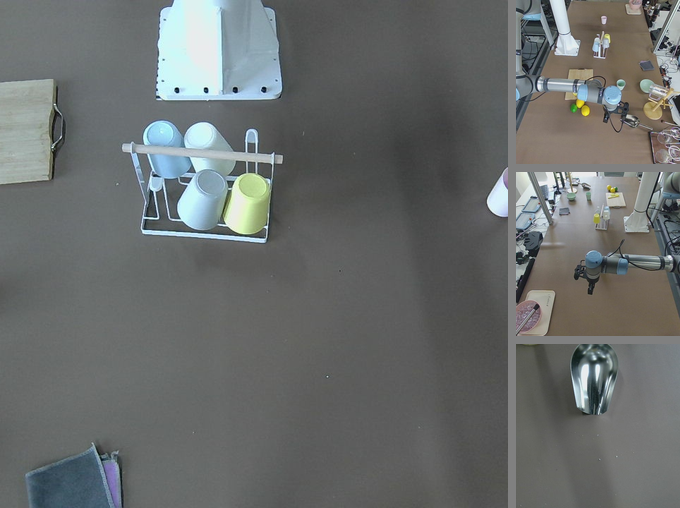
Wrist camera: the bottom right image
Tell me the distance from the camera to the metal scoop seen at 594,377. Answer in metres.
Answer:
About 0.328 m.
Checking: how far is the spot at 584,484 from my camera right now (metres)?
Answer:
About 0.368 m.
distance from camera to the spot at 580,383 (metres)?
Answer:
About 0.330 m.
What's the as-the-crow-flies distance from the metal scoop seen at 594,377 to the spot at 626,438 (metres)?
Answer:
About 0.147 m.
What's the distance to the spot at 626,438 from the camera position (metres)?
Answer:
About 0.346 m.
